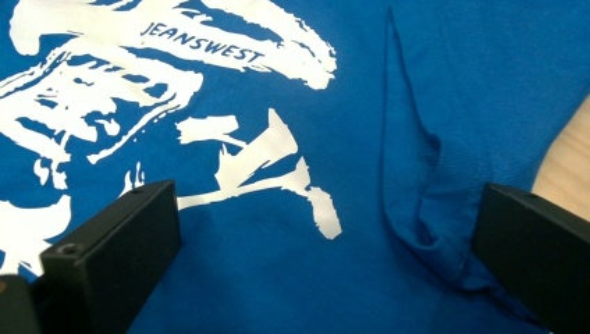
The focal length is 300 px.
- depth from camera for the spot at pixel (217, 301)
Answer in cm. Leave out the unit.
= 8.2
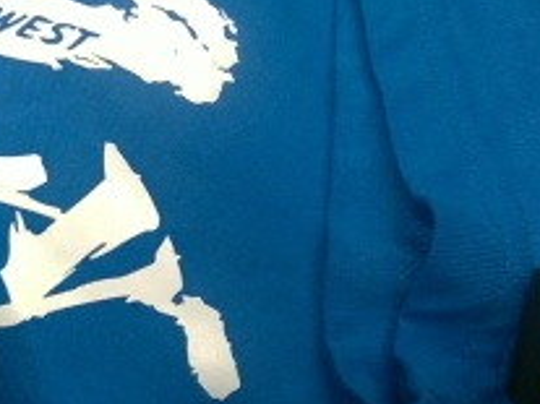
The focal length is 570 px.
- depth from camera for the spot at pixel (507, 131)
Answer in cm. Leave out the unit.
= 11.1
